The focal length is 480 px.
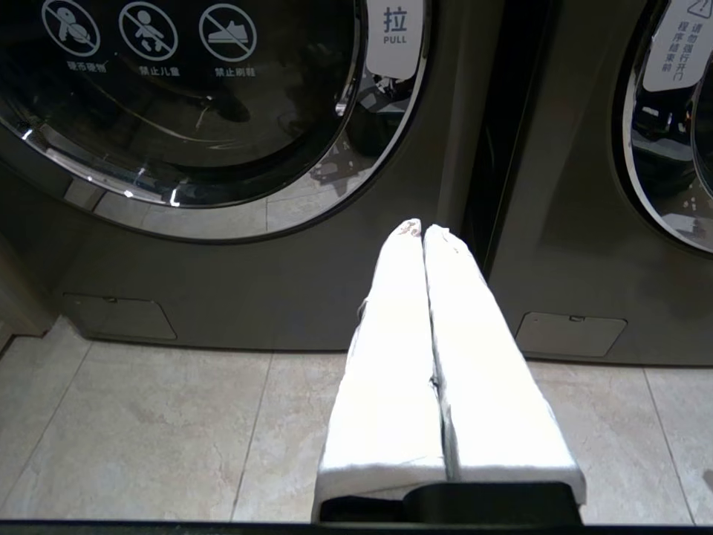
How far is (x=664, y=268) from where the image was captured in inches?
25.30

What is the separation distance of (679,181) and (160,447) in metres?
0.808

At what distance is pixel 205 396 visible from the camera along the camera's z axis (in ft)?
2.718

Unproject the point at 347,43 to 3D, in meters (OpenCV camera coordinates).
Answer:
(-0.008, -0.211, 0.463)

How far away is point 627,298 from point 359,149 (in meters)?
0.456

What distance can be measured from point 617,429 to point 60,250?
89.3 centimetres

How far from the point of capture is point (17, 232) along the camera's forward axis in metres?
0.695

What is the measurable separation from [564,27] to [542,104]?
78 mm

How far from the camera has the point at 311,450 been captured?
76.5 centimetres

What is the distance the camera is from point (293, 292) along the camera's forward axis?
73.6 centimetres

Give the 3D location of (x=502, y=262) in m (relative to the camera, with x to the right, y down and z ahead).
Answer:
(0.209, -0.007, 0.692)

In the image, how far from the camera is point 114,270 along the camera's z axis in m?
0.729

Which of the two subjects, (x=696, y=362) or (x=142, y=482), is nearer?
(x=142, y=482)

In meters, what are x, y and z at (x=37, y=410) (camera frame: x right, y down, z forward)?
(-0.530, 0.238, 0.829)

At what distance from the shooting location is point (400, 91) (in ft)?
1.614

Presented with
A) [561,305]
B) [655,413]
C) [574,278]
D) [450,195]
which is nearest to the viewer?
[450,195]

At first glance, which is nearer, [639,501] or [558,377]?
[639,501]

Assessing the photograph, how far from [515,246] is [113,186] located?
514 millimetres

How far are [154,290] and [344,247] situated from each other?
31.2 centimetres

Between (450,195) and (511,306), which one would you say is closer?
(450,195)

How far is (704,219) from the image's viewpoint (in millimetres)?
563

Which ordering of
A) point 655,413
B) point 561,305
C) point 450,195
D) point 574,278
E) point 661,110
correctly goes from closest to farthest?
point 661,110
point 450,195
point 574,278
point 561,305
point 655,413

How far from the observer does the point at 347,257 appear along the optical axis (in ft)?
2.222
